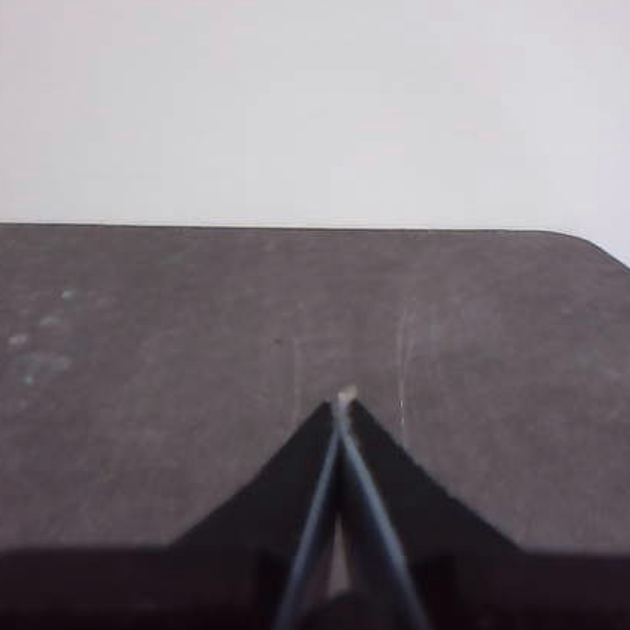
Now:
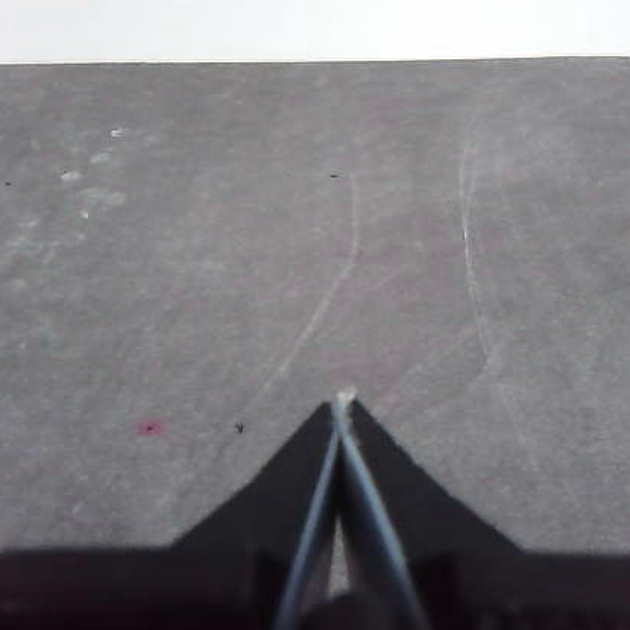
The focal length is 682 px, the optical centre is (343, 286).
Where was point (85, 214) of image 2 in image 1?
[29, 380]
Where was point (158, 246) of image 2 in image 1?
[101, 414]
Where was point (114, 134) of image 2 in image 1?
[65, 296]
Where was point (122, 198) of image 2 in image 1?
[68, 362]
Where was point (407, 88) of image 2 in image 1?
[350, 256]
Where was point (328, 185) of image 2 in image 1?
[272, 352]
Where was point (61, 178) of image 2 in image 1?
[8, 341]
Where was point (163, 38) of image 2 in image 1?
[120, 203]
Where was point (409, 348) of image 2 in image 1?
hidden
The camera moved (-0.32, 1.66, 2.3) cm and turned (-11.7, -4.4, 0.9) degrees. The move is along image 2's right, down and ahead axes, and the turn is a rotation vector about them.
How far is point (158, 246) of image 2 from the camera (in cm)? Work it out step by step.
Match in image 1: (101, 414)
Lens distortion: small
Corrected for the turn = (101, 414) rotated by (11.7, 4.4, -0.9) degrees = (163, 275)
Parallax in y = 275 - 246 = 29 px
Pixels from centre = 275 - 286 = -11 px
Depth = (focal length * move down - pixels from centre * move ahead) / parallax = (682 * 1.66 - (-11) * 2.3) / 29 = (1132.12 - (-25.3)) / 29 = 1157.42 / 29 = 39.9 cm
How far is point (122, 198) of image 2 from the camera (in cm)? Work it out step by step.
Match in image 1: (68, 362)
Lens distortion: small
Corrected for the turn = (68, 362) rotated by (11.7, 4.4, -0.9) degrees = (128, 226)
Parallax in y = 226 - 198 = 28 px
Pixels from centre = 226 - 286 = -60 px
Depth = (focal length * move down - pixels from centre * move ahead) / parallax = (682 * 1.66 - (-60) * 2.3) / 28 = (1132.12 - (-138)) / 28 = 1270.12 / 28 = 45.4 cm
